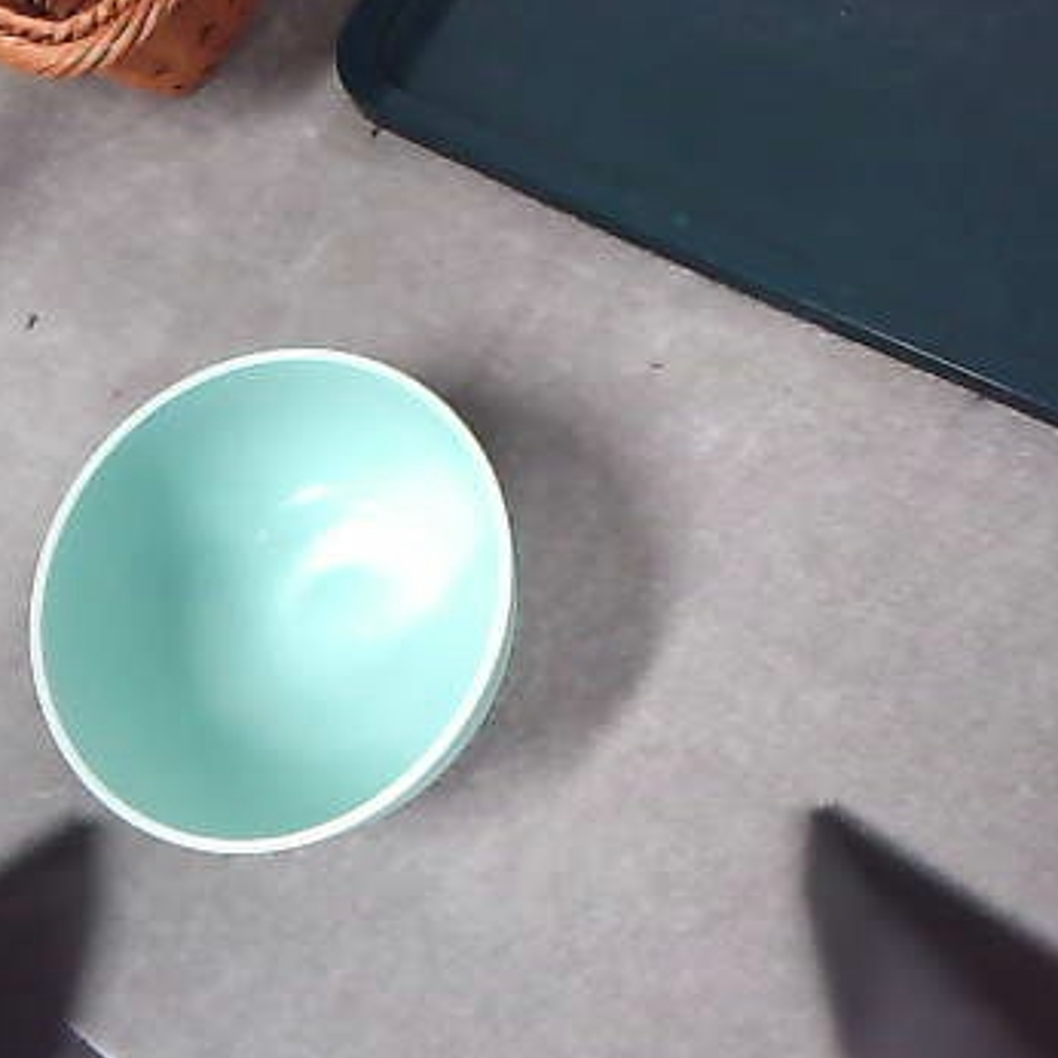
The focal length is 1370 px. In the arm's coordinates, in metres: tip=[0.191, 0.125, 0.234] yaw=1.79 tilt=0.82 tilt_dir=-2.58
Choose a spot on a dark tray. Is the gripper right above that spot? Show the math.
Dark tray: pixel (1007, 84)
Where the gripper would land: (762, 1000)
Gap right in the image ≈ 0.080 m
Gap up in the image ≈ 0.221 m
Image right, in the arm's axes = (cos(yaw), sin(yaw)) = (cos(1.79), sin(1.79)) = (-0.217, 0.976)
Image up, in the arm's axes = (-sin(yaw), cos(yaw)) = (-0.976, -0.217)
Move = gap right * image right + gap up * image up = 0.080 * (-0.217, 0.976) + 0.221 * (-0.976, -0.217) = (-0.233, 0.030) m
Goal = tip + move = (0.191, 0.125) + (-0.233, 0.030) = (-0.042, 0.155) m
Distance to move = sqrt((-0.233)^2 + 0.030^2) = 0.235 m
Lined up (within 0.02 m)? 0.235 >= 0.02, so no
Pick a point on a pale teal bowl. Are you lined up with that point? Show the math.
Pale teal bowl: pixel (273, 597)
Where the gripper would land: (762, 1000)
Gap right in the image ≈ -0.121 m
Gap up in the image ≈ 0.104 m
Image right, in the arm's axes = (cos(yaw), sin(yaw)) = (cos(1.79), sin(1.79)) = (-0.217, 0.976)
Image up, in the arm's axes = (-sin(yaw), cos(yaw)) = (-0.976, -0.217)
Move = gap right * image right + gap up * image up = -0.121 * (-0.217, 0.976) + 0.104 * (-0.976, -0.217) = (-0.075, -0.141) m
Goal = tip + move = (0.191, 0.125) + (-0.075, -0.141) = (0.116, -0.016) m
Distance to move = sqrt((-0.075)^2 + (-0.141)^2) = 0.160 m
Lined up (within 0.02 m)? 0.160 >= 0.02, so no
